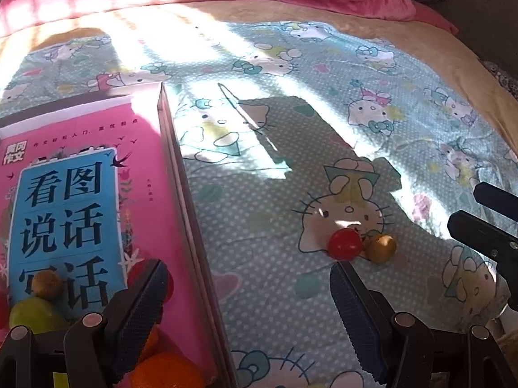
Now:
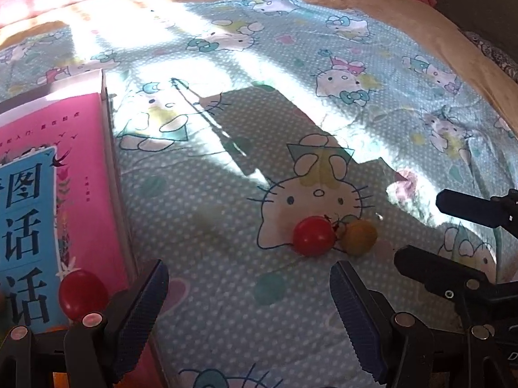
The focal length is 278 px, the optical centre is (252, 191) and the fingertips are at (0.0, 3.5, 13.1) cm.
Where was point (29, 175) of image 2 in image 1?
[89, 171]
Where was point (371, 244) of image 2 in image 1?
[390, 255]
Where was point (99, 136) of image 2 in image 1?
[161, 144]
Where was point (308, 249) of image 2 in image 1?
[340, 255]
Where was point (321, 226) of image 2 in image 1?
[352, 237]
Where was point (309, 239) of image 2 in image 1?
[342, 247]
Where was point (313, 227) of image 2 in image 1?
[345, 238]
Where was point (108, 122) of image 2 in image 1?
[170, 132]
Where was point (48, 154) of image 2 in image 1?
[108, 155]
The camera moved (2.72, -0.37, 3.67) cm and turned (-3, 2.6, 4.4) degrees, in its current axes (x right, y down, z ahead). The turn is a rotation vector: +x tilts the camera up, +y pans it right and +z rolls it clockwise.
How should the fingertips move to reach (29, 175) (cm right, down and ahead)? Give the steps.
Match in image 1: (89, 171)
Lens distortion: too large to triangulate
Depth ≈ 18.0 cm
Right of the camera ≈ -18.8 cm
Down from the camera ≈ -1.4 cm
From the fingertips = (right, down, depth) - fingertips = (-18.8, -1.4, 18.0) - (0.0, 3.5, 13.1) = (-18.8, -4.9, 4.9) cm
Between the fingers? no
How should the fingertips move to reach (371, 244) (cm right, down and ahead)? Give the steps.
Match in image 1: (390, 255)
Lens distortion: too large to triangulate
Depth ≈ 18.2 cm
Right of the camera ≈ 8.5 cm
Down from the camera ≈ 3.8 cm
From the fingertips = (right, down, depth) - fingertips = (8.5, 3.8, 18.2) - (0.0, 3.5, 13.1) = (8.5, 0.3, 5.1) cm
Between the fingers? no
